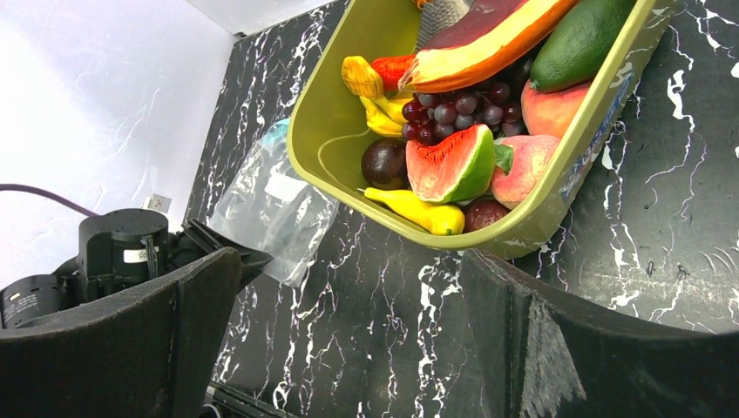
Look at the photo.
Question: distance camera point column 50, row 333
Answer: 6.5 cm

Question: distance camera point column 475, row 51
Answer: 32.3 cm

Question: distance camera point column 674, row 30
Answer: 37.7 cm

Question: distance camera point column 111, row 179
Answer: 71.3 cm

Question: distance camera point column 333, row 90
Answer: 42.4 cm

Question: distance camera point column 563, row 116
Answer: 31.6 cm

